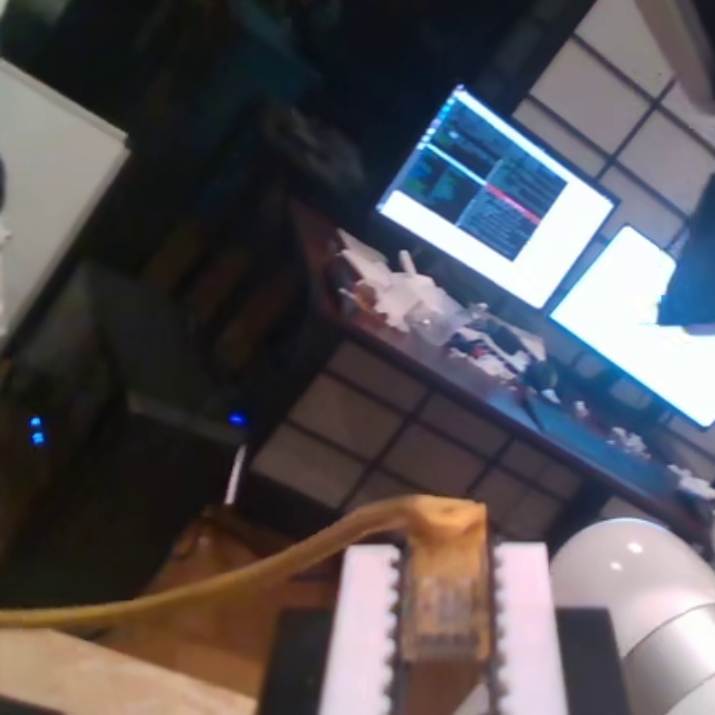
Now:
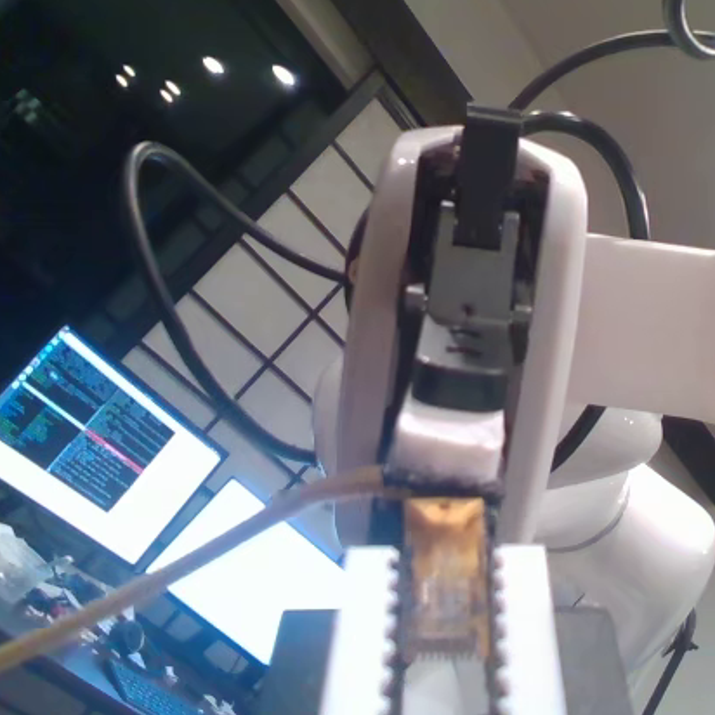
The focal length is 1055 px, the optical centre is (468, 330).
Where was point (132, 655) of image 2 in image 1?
[546, 391]
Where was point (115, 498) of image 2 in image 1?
[518, 248]
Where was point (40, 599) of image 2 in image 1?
[462, 342]
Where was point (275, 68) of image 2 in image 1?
out of view
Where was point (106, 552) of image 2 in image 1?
[514, 299]
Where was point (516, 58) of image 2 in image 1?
out of view
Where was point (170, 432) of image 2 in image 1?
[563, 183]
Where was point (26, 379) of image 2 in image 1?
[430, 140]
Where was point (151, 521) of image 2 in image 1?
[553, 269]
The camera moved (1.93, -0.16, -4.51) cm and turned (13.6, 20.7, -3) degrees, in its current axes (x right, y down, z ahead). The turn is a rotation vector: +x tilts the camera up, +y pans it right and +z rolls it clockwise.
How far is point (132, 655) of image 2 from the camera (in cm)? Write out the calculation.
In image 1: (546, 391)
Lens distortion: small
With the camera's turn undone = (546, 391) rotated by (-13.6, -20.7, 3) degrees = (138, 655)
Disparity in x = 138 - 132 = 6 px, too small to triangulate
Depth by eye ≈ 254.9 cm
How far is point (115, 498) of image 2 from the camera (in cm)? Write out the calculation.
In image 1: (518, 248)
Lens distortion: small
With the camera's turn undone = (518, 248) rotated by (-13.6, -20.7, 3) degrees = (120, 497)
Disparity in x = 120 - 115 = 5 px, too small to triangulate
Depth by eye ≈ 268.3 cm
